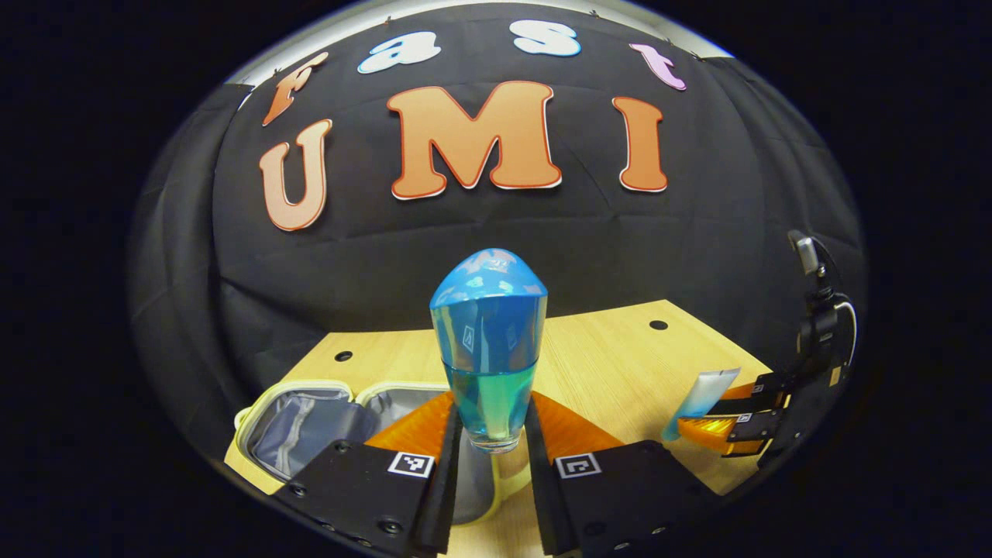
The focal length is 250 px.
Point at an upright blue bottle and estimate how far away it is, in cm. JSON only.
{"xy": [488, 349], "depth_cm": 8.4}
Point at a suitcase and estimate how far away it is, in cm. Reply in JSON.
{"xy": [310, 422], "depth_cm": 28.5}
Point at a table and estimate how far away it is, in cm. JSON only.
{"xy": [620, 349], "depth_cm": 50.1}
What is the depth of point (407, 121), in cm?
41.4
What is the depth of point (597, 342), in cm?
54.5
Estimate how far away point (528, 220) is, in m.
0.548
